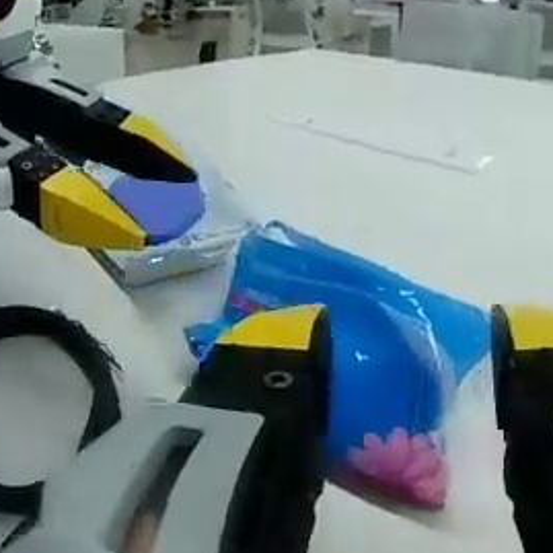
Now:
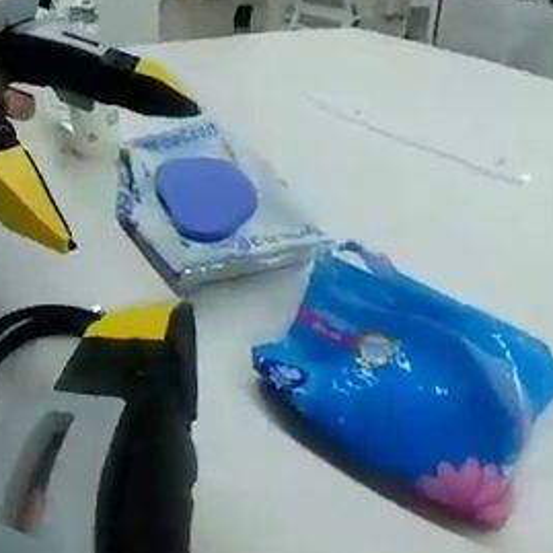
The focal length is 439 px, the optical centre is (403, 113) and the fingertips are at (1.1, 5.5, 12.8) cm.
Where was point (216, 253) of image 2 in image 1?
[159, 250]
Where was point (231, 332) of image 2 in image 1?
[176, 320]
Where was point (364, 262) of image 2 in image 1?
[287, 237]
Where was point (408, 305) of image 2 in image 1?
[325, 272]
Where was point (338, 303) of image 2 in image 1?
[260, 278]
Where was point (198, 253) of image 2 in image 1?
[145, 253]
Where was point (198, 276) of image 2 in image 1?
[142, 272]
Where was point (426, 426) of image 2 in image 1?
[351, 395]
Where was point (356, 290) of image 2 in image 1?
[277, 264]
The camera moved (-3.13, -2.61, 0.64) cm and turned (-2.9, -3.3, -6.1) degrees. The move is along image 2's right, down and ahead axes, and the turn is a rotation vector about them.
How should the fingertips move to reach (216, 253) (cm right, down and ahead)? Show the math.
In image 1: (159, 250)
Lens distortion: significant, but it mostly cancels in the depth
Corrected for the turn = (159, 250) rotated by (2.9, 3.3, 6.1) degrees = (183, 198)
Disparity in y = 198 - 253 = -55 px
Pixels from centre = 198 - 113 = 85 px
Depth = (focal length * move down - pixels from centre * move ahead) / disparity = (439 * (-2.61) - 85 * 0.64) / (-55) = (-1145.79 - 54.4) / (-55) = -1200.19 / (-55) = 21.8 cm
Right of the camera ~ -10.4 cm
Down from the camera ~ 7.7 cm
Offset = (right, down, depth) - fingertips = (-10.4, 7.7, 21.8) - (1.1, 5.5, 12.8) = (-11.5, 2.2, 9.0) cm
If I closed now, would that point be between the fingertips? no
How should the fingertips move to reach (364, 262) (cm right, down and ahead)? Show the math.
In image 1: (287, 237)
Lens distortion: small
Corrected for the turn = (287, 237) rotated by (2.9, 3.3, 6.1) degrees = (304, 201)
Disparity in y = 201 - 262 = -61 px
Pixels from centre = 201 - 113 = 88 px
Depth = (focal length * move down - pixels from centre * move ahead) / disparity = (439 * (-2.61) - 88 * 0.64) / (-61) = (-1145.79 - 56.32) / (-61) = -1202.11 / (-61) = 19.7 cm
Right of the camera ~ -1.8 cm
Down from the camera ~ 7.0 cm
Offset = (right, down, depth) - fingertips = (-1.8, 7.0, 19.7) - (1.1, 5.5, 12.8) = (-2.9, 1.5, 6.9) cm
If I closed now, would that point be between the fingertips? no
